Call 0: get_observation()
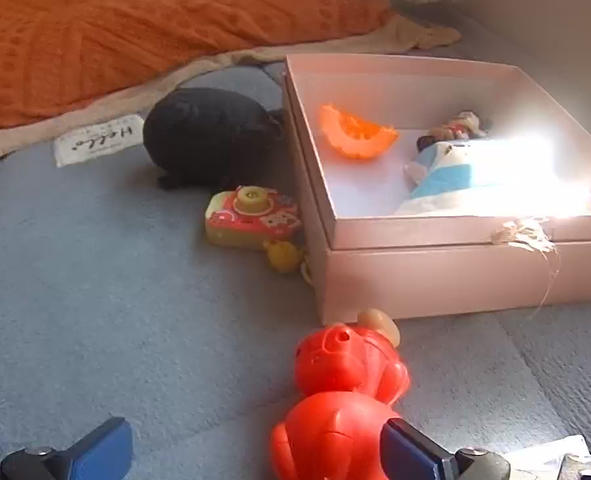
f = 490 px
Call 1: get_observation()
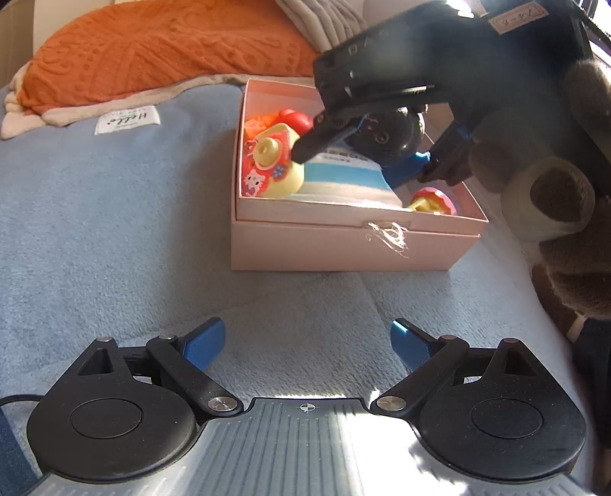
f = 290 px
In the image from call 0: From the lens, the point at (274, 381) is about 22 centimetres away.
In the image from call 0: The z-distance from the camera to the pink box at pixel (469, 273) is 23 centimetres.
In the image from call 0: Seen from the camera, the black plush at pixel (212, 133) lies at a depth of 31 centimetres.
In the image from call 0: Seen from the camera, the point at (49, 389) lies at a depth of 21 centimetres.
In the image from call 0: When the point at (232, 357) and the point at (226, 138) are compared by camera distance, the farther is the point at (226, 138).
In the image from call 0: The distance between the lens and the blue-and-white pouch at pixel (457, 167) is 26 centimetres.
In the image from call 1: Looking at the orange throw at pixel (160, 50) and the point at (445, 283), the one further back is the orange throw at pixel (160, 50).
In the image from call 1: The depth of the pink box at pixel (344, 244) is 19 centimetres.
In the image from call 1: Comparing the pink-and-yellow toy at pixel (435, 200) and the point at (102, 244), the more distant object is the pink-and-yellow toy at pixel (435, 200).
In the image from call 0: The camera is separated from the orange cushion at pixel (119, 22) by 45 centimetres.
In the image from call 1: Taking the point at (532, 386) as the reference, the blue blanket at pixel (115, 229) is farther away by 13 centimetres.
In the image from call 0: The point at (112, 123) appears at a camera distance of 42 centimetres.
